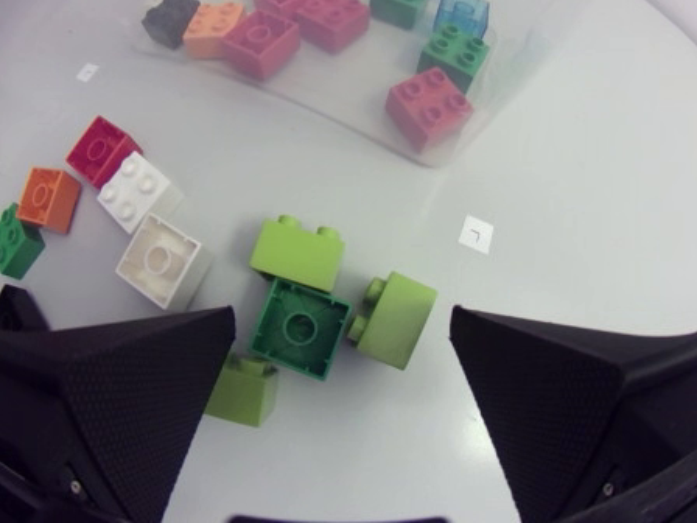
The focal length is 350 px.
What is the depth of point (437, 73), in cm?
10.7
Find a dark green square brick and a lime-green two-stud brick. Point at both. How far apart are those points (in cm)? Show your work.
Dark green square brick: pixel (296, 329), depth ≈ 13.2 cm
Lime-green two-stud brick: pixel (299, 251), depth ≈ 12.7 cm
Offset in the image plane ≈ 3.1 cm
Depth offset = 13.2 - 12.7 = 0.5 cm
Distance = √(offset in the image plane² + depth offset²) = √(3.1² + 0.5²) = 3.1 cm
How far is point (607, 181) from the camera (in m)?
0.178
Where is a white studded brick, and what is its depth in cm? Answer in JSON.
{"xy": [143, 189], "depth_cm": 14.3}
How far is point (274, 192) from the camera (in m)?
0.167
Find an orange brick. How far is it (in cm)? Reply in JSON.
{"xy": [47, 196], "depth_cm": 14.1}
